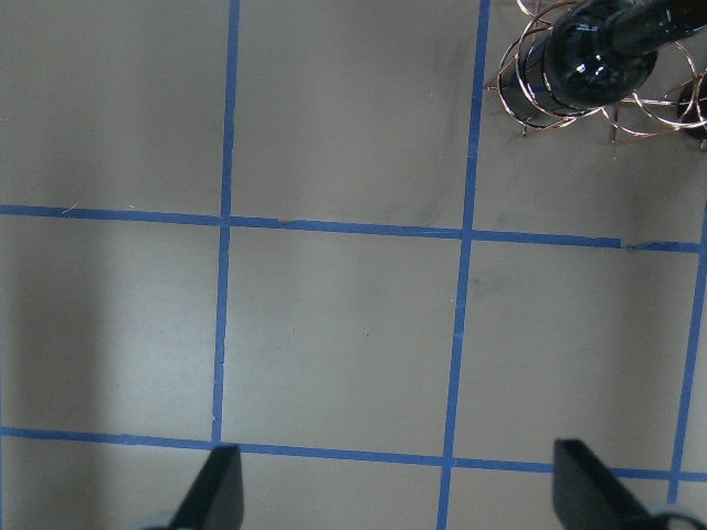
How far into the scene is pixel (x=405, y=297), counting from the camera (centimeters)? 52.1 centimeters
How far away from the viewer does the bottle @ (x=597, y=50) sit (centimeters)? 32.1 centimeters
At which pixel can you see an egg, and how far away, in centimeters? This photo doesn't show any egg.
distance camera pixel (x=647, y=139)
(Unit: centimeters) 49.9 centimeters
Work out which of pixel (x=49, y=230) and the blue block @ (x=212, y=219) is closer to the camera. The camera can't see the blue block from here.
